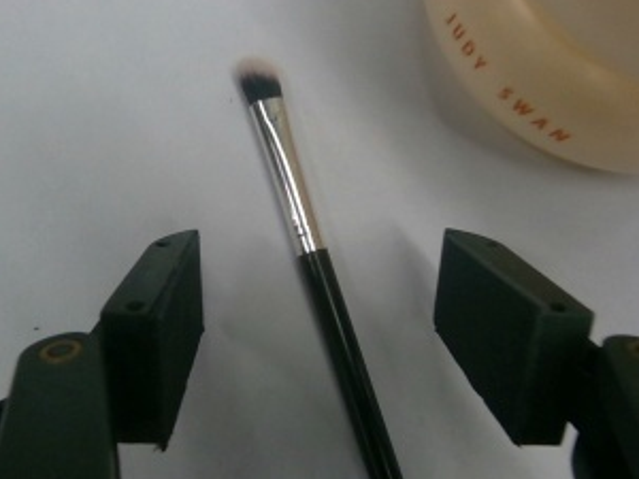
Prompt: What distance separates the small makeup brush at (312, 250) from the camera?
Response: 4.6 inches

Prompt: what is distance of the surface at (333, 446) to the camera
Response: 4.4 inches

Prompt: If I drew a straight line from the small makeup brush at (312, 250) to the surface at (333, 446), how long would it be?
Response: 1.9 inches

Prompt: From the camera, how far is the surface at (246, 399)?
Response: 4.4 inches

Prompt: Please verify whether the lens is less than 2 inches from the surface at (410, 271).
Response: No

Prompt: I'm trying to figure out how much farther back the surface at (322, 184) is than the surface at (550, 401). Any idea?
Response: 1.9 inches

